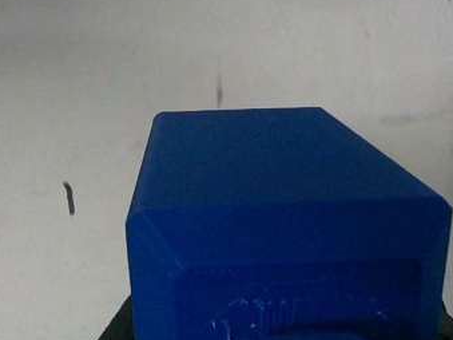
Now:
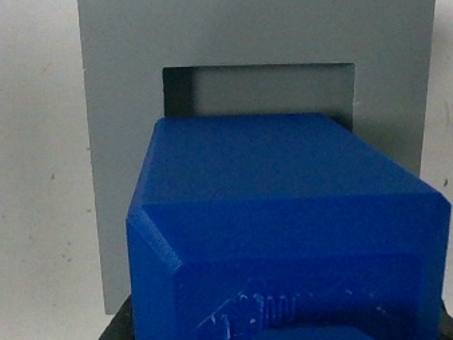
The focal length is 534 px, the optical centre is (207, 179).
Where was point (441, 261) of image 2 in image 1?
on the gripper
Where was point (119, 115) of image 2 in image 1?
out of view
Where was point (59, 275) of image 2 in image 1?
out of view
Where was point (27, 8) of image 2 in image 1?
out of view
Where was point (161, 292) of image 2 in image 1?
on the gripper
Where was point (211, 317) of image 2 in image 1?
moved
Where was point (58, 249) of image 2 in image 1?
out of view
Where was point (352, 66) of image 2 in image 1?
out of view
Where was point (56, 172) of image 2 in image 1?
out of view
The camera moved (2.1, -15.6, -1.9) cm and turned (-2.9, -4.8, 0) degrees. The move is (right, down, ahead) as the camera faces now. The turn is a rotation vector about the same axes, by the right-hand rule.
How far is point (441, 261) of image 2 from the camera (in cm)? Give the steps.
Match in image 1: it moves with the camera, so can't triangulate
Depth ≈ 7.5 cm
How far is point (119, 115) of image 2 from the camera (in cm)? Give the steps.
Match in image 1: out of view, so can't triangulate
Depth ≈ 13.9 cm
